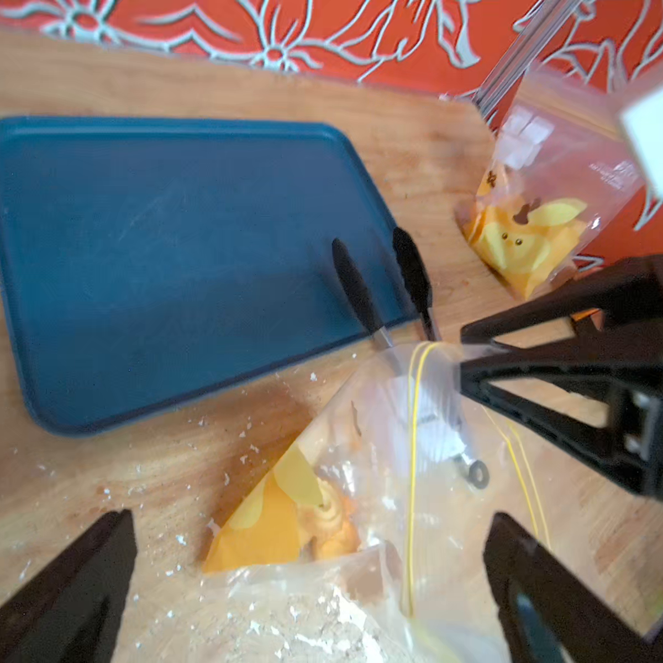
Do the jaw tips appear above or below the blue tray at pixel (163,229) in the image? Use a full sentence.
The jaw tips appear below the blue tray at pixel (163,229) in the image.
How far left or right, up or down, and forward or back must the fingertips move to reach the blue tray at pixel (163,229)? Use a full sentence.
The TCP reaches the blue tray after a tool-frame translation of 133 millimetres to the left, 6 millimetres up and 270 millimetres forward.
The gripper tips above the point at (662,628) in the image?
Yes.
